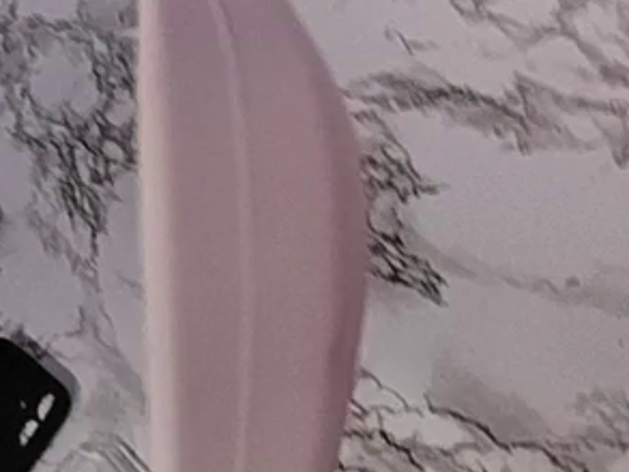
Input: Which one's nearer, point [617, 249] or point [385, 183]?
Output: Point [617, 249].
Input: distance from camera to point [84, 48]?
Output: Around 52.3 cm.
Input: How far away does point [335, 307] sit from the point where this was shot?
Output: Around 5.1 cm.
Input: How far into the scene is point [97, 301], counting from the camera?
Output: Around 38.9 cm.
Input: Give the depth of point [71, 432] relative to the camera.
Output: Around 35.1 cm.
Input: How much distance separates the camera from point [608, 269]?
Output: Around 29.0 cm.
